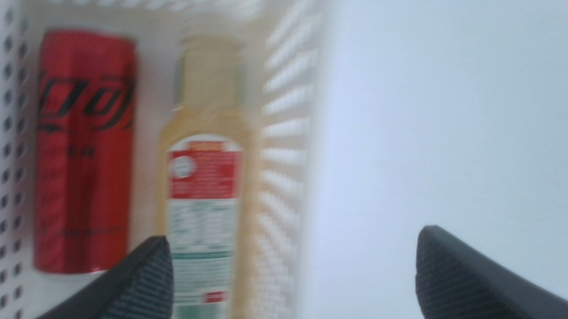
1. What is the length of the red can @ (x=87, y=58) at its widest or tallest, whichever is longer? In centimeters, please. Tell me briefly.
The actual length of the red can @ (x=87, y=58) is close to 13.6 cm.
